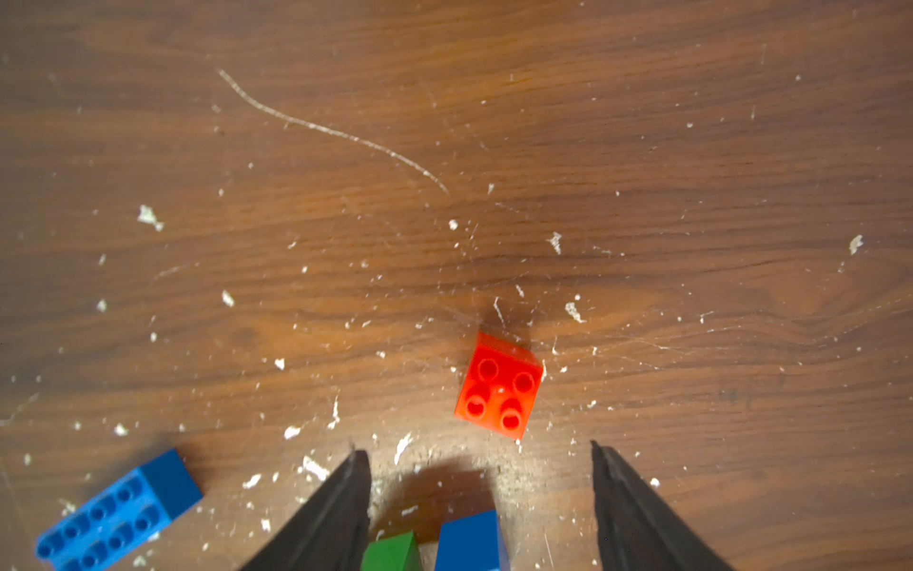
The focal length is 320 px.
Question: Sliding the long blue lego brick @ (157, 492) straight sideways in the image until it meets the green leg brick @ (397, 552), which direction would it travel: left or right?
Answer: Right.

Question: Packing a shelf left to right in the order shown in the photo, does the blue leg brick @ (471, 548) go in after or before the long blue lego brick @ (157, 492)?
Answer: After.

